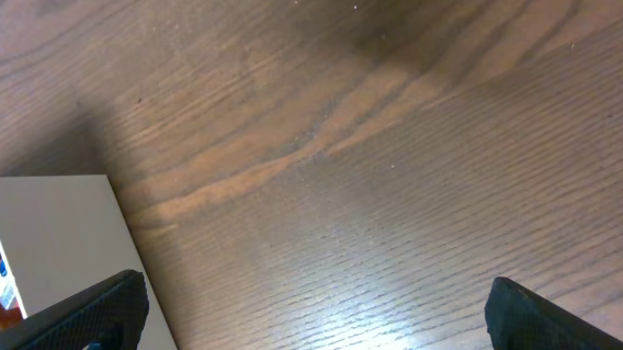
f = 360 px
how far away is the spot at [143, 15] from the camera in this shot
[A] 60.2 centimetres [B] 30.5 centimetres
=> B
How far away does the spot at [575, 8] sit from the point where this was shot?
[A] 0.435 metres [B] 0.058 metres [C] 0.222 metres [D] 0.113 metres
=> C
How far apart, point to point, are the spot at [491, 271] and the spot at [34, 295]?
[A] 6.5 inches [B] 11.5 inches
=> B
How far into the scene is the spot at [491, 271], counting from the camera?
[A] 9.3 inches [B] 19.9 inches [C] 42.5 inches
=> A
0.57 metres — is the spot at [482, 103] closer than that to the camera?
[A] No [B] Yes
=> B
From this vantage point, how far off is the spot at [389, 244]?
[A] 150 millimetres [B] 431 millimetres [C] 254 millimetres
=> C
